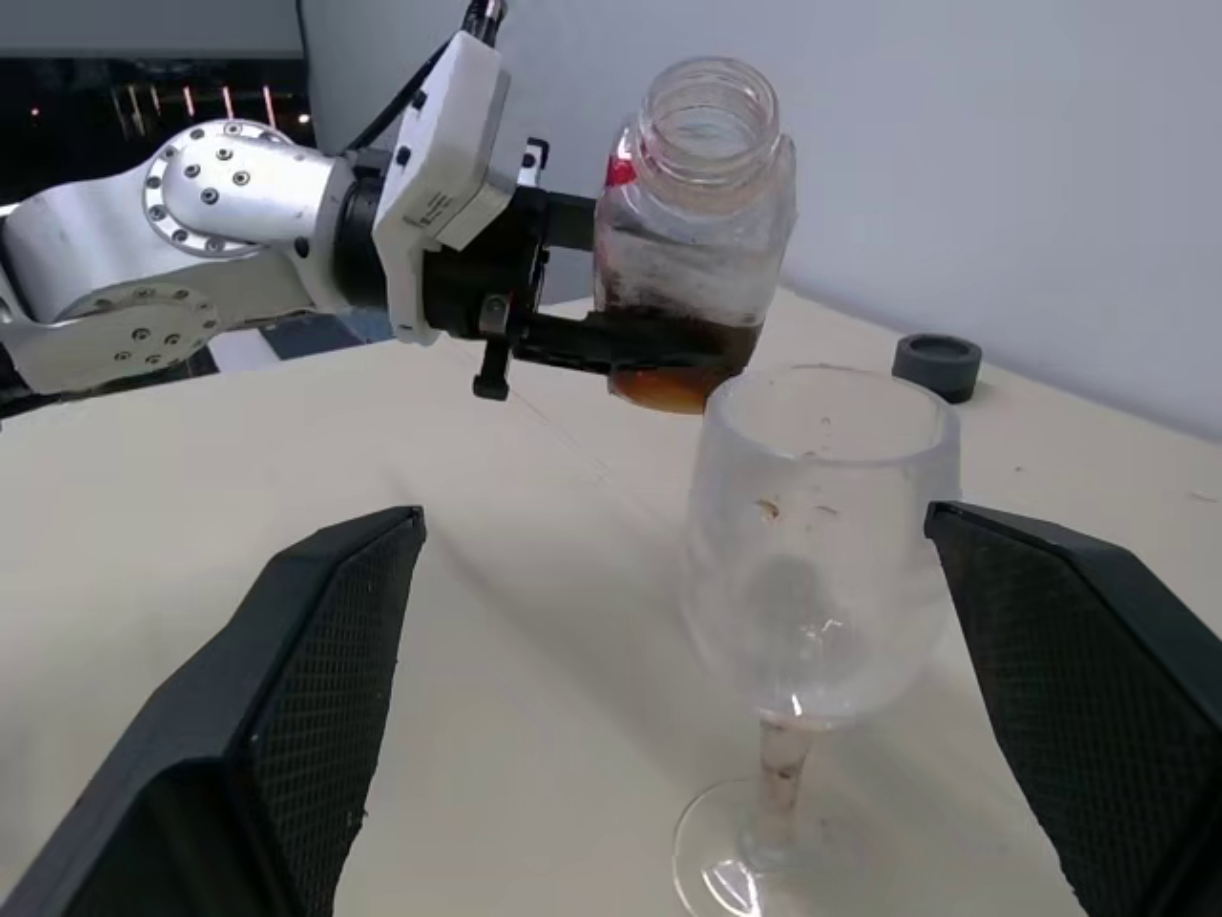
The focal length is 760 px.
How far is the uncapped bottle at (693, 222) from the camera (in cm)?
25.4
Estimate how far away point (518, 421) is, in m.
0.554
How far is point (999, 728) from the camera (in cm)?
8.6
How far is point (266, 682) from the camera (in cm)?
6.1
